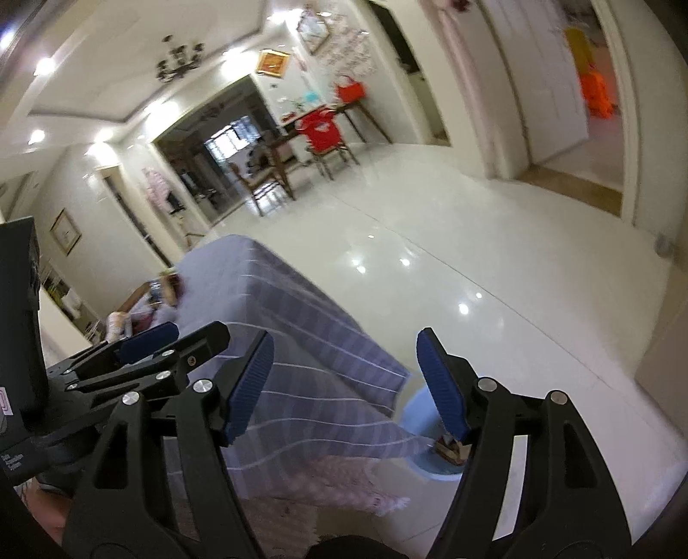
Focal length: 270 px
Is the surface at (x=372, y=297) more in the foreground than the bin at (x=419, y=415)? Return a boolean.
False
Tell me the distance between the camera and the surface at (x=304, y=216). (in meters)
2.37
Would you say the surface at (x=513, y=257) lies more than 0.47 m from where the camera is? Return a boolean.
True
